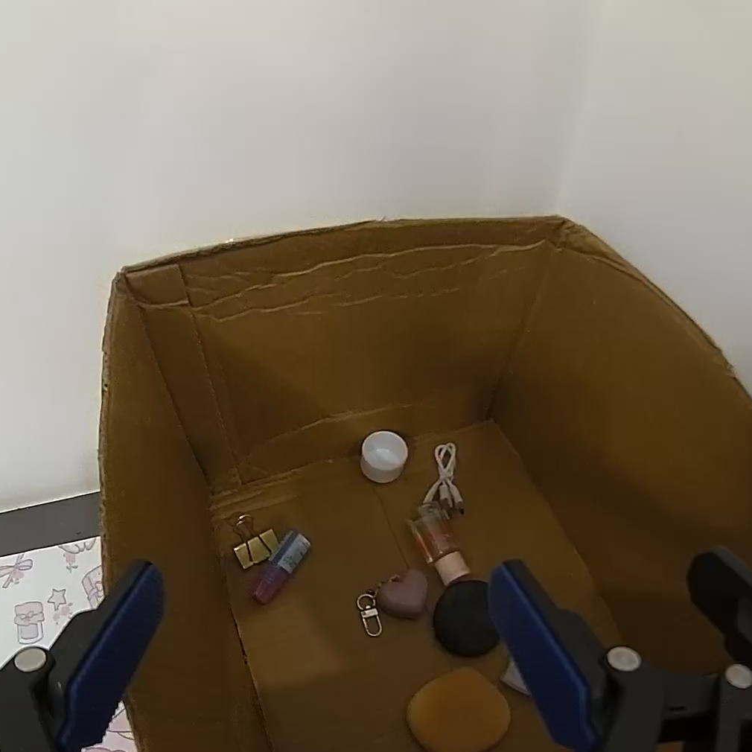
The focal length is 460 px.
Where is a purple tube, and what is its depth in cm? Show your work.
Pixel: (280, 566)
Opposite edges: (256, 601), (303, 535)
Apparent size = sqrt((303 - 256)**2 + (601 - 535)**2) = 81 px
Physical size ~ 5.8 cm
Distance = focal length * physical size / apparent size = 460 * 5.8 / 81 = 32.9 cm
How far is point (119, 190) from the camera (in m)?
0.190
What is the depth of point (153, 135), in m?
0.173
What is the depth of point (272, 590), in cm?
30.9
